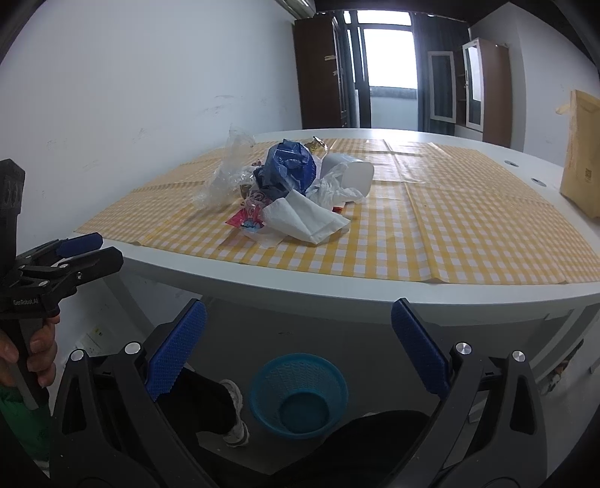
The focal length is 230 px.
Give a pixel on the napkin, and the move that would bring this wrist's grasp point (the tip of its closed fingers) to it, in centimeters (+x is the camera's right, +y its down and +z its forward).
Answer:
(304, 220), offset (0.5, -5.7, 13.0)

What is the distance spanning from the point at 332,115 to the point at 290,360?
2.404m

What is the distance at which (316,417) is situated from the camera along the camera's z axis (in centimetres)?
63.6

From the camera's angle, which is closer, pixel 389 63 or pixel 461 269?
pixel 461 269

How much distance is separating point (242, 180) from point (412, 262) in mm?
279

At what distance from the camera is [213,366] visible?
0.831 meters

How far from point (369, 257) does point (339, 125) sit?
246.5 cm

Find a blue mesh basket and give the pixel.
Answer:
(298,394)

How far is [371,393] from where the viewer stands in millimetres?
679

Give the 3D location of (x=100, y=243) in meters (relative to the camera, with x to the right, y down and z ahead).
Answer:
(-0.218, 0.006, 0.183)

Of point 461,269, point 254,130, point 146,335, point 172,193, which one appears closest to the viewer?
point 461,269

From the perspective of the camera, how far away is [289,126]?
2090 millimetres

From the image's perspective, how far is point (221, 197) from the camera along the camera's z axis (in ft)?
1.134

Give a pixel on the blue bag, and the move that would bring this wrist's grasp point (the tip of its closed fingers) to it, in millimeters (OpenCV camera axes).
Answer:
(289,167), offset (-13, -124, 147)

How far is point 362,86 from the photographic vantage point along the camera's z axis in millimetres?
2843

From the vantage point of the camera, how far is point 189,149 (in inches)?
36.68

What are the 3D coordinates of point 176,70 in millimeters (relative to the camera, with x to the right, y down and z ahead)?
(-545, -749, 711)

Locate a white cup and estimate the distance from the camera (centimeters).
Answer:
(353, 175), 31.2 centimeters

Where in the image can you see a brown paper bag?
(581, 154)

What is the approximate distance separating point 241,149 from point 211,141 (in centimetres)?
90.5

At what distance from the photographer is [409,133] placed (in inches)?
38.03

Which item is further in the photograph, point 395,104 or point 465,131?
point 395,104
